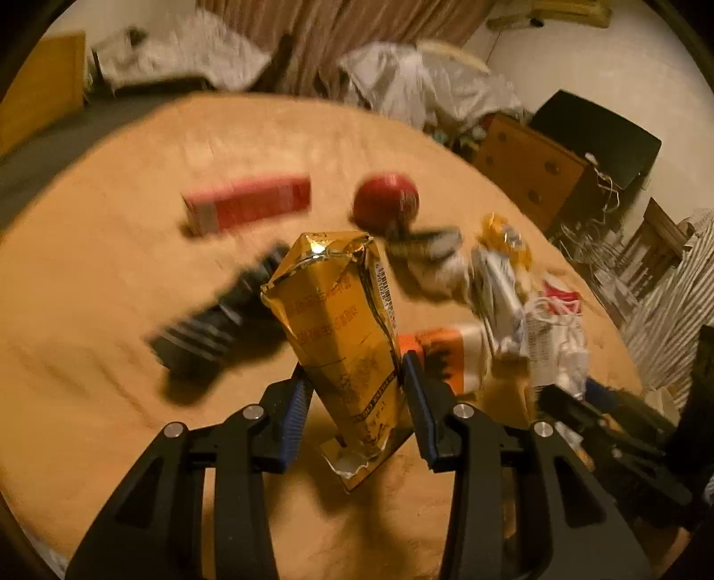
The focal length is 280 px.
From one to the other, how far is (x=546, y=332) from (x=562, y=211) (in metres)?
1.231

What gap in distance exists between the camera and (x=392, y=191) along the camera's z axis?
0.268m

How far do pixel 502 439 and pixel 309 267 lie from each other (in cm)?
8.0

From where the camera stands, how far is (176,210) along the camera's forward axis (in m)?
0.238

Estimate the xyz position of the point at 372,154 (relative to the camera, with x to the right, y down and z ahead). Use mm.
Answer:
(32, -315, 562)

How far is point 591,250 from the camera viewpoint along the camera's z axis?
866 millimetres

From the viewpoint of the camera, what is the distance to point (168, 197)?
0.824ft

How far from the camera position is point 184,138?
396 millimetres

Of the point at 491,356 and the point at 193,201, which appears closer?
the point at 193,201

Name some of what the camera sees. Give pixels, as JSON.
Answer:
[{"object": "tan tabletop", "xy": [89, 312]}]

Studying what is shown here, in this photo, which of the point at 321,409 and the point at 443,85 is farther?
the point at 443,85

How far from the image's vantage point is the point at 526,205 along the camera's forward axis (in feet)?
3.792

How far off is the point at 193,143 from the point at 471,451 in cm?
56.9

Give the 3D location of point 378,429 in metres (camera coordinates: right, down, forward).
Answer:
(0.008, 0.056, 0.102)

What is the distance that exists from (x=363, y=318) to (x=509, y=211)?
25.35 inches

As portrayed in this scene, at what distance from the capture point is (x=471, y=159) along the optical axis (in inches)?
61.71

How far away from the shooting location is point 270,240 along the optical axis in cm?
24.1

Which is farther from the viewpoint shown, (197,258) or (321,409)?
(197,258)
